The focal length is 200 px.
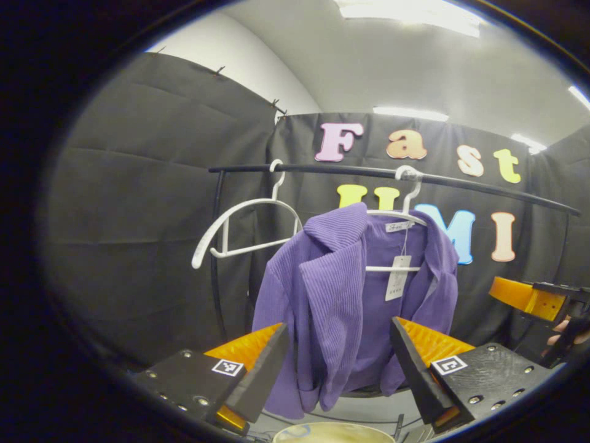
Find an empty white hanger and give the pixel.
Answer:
(242,227)

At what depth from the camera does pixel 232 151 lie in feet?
3.359

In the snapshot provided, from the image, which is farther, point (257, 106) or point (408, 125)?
point (257, 106)

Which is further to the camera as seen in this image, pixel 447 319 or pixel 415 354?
pixel 447 319

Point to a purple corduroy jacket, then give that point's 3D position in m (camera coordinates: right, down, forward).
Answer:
[340, 308], at (0.047, 0.112, 0.198)

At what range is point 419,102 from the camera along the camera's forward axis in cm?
180.0

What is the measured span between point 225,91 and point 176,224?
882 millimetres

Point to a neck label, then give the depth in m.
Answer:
(395, 227), 0.296 m

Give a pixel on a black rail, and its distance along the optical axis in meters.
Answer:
[370,173], 0.326 meters

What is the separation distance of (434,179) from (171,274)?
3.292 ft

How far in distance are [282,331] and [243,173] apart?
109.8cm

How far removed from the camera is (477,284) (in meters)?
0.621

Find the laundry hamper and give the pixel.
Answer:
(334,431)

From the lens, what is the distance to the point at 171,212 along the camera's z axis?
0.746 m

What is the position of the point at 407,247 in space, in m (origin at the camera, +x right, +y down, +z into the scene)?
(0.197, 0.052, 0.301)

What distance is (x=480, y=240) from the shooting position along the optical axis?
25.55 inches

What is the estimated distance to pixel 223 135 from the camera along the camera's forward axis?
951mm

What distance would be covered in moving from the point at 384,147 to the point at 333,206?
1.670 ft

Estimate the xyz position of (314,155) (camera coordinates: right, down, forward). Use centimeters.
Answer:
(10.6, -46.7, 115.6)

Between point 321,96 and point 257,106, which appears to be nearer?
point 257,106

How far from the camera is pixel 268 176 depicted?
1.188 metres

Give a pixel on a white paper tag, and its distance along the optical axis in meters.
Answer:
[397,287], 0.301 meters

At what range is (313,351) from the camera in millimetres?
223
